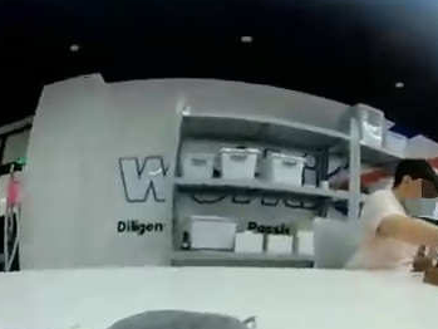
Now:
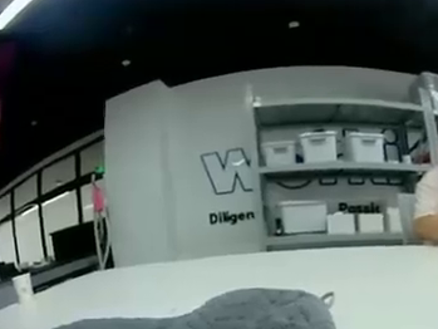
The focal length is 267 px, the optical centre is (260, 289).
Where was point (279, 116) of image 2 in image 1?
[205, 128]
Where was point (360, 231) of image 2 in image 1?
[268, 252]
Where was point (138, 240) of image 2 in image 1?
[45, 242]
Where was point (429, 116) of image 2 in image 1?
[355, 145]
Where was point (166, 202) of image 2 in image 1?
[77, 205]
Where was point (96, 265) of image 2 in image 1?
[1, 265]
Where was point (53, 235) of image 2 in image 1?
out of view
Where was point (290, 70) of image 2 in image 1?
[227, 84]
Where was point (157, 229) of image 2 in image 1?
[65, 232]
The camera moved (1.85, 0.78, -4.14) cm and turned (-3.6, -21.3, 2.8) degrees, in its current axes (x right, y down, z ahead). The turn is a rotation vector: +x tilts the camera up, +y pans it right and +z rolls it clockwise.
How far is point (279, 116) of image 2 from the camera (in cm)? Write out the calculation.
Same point in image 1: (205, 128)
Lens distortion: too large to triangulate
Depth ~ 200.9 cm
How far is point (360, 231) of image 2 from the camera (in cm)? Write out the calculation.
Same point in image 1: (268, 252)
Lens distortion: too large to triangulate
Depth ~ 214.9 cm
